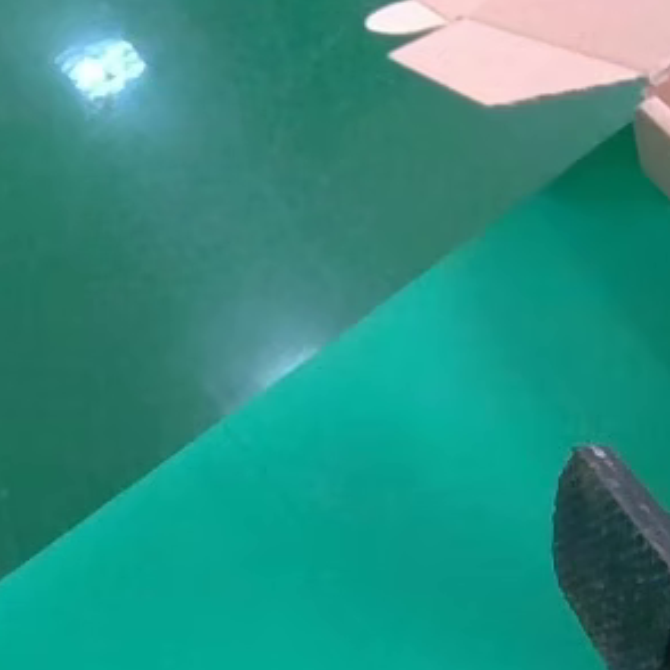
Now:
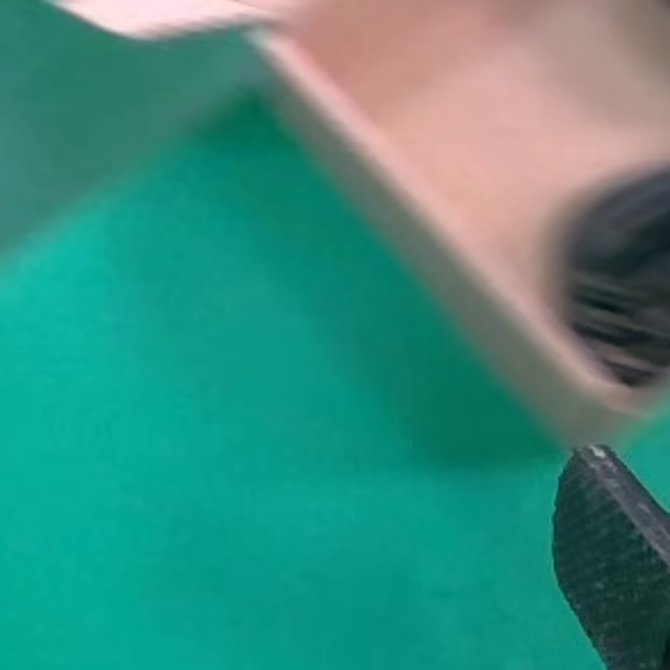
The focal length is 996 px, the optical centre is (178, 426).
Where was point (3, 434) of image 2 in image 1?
[365, 501]
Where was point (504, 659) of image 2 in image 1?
out of view
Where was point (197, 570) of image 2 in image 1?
[574, 646]
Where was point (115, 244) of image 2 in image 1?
[471, 311]
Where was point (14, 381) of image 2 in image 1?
[374, 449]
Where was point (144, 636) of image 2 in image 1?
out of view
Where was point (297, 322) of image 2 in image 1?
out of view
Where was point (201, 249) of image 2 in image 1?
[564, 314]
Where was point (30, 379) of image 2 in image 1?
[390, 447]
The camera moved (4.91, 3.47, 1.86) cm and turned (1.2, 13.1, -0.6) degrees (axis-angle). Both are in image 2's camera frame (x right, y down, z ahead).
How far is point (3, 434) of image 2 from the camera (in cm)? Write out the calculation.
Match in image 1: (365, 501)
Lens distortion: small
Corrected for the turn = (365, 501) rotated by (-1.2, -13.1, 0.6) degrees = (134, 521)
Shift in x = 134 − 3 = 131 px
Pixels from centre = 134 − 178 = -44 px
Depth = (focal length × move right − pixels from centre × move ahead) ÷ shift = (996 × 4.91 − (-44) × 1.86) ÷ 131 = (4890.36 − (-81.84)) ÷ 131 = 4972.2 ÷ 131 = 38.0 cm
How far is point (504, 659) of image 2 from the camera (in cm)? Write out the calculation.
Match in image 1: out of view, so can't triangulate
Estimated depth ≈ 31.9 cm
